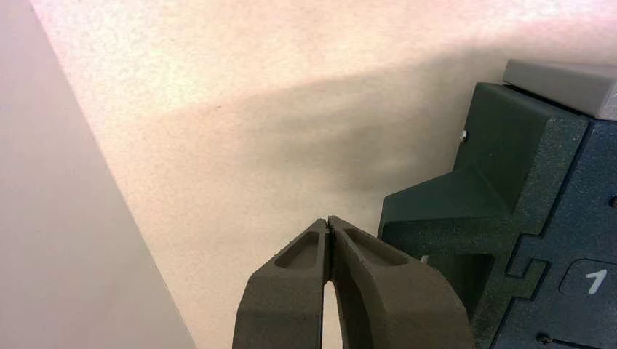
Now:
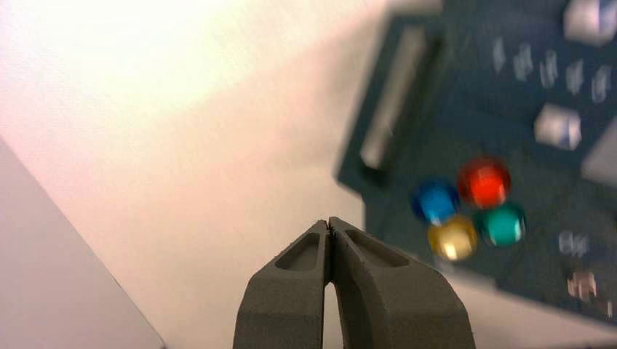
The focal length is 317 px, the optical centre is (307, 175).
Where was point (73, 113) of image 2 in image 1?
[205, 153]
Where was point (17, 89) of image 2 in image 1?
[116, 97]
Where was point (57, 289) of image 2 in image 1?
out of view
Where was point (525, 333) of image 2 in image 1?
out of view
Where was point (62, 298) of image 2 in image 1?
out of view
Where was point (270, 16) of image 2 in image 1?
out of view
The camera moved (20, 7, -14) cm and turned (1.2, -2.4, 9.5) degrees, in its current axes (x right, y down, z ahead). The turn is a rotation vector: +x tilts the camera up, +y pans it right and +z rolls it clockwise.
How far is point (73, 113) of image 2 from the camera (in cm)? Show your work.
In image 1: (205, 153)
Lens distortion: small
With the camera's turn undone = (205, 153) rotated by (-1.2, 2.4, -9.5) degrees = (218, 176)
Disparity in x = 218 - 73 = 145 px
Pixels from centre = 218 - 307 = -89 px
Depth = (focal length × move right - pixels from centre × move ahead) / disparity = (317 × 20 - (-89) × (-14)) / 145 = (6340 - 1246) / 145 = 5094 / 145 = 35.1 cm
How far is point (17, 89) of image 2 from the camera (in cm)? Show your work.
In image 1: (116, 97)
Lens distortion: small
With the camera's turn undone = (116, 97) rotated by (-1.2, 2.4, -9.5) degrees = (125, 136)
Disparity in x = 125 - 17 = 108 px
Pixels from centre = 125 - 307 = -182 px
Depth = (focal length × move right - pixels from centre × move ahead) / disparity = (317 × 20 - (-182) × (-14)) / 108 = (6340 - 2548) / 108 = 3792 / 108 = 35.1 cm
